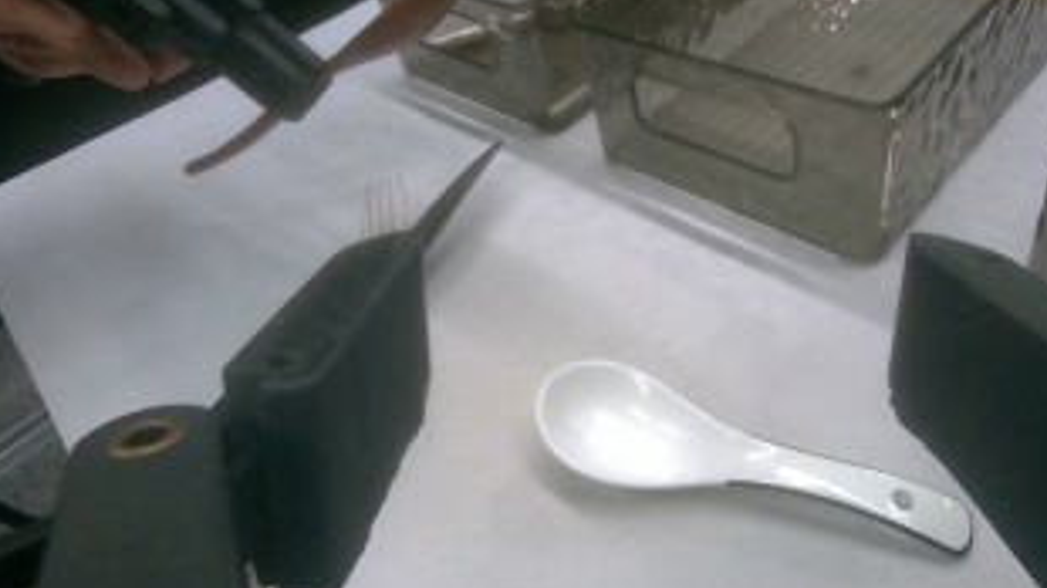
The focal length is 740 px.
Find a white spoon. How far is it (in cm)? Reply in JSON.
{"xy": [626, 430], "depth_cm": 24.9}
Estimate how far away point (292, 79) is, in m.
0.308
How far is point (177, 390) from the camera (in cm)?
31.3
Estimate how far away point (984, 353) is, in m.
0.084
